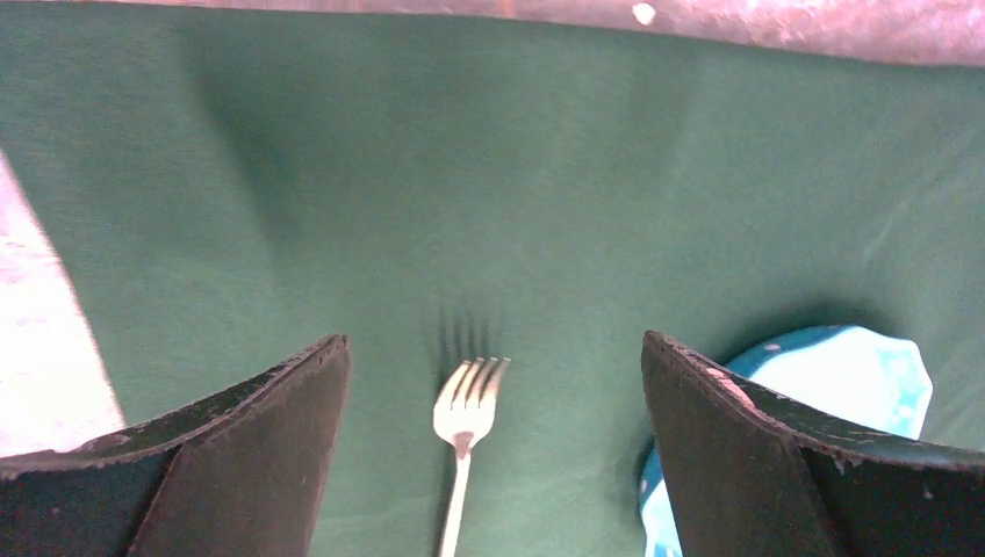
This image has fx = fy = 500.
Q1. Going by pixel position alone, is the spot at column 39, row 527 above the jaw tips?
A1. no

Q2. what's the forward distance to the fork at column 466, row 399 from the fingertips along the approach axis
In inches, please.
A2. 0.8

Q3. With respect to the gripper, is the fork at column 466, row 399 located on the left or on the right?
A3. left

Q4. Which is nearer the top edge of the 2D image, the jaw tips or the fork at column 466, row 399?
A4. the jaw tips

